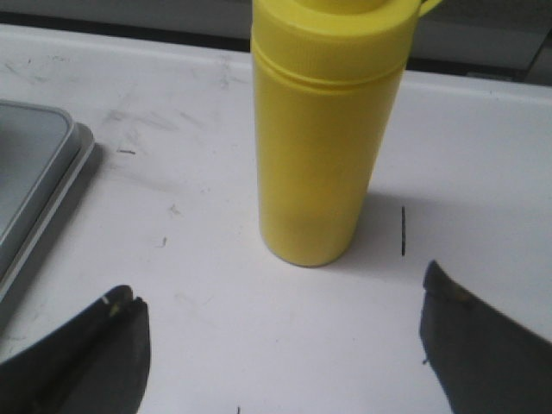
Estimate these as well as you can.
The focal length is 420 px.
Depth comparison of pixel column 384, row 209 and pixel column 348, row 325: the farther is pixel column 384, row 209.
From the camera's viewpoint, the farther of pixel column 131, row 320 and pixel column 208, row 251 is pixel column 208, row 251.
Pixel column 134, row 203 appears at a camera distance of 0.294m.
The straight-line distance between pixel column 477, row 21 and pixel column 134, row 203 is 0.293m.
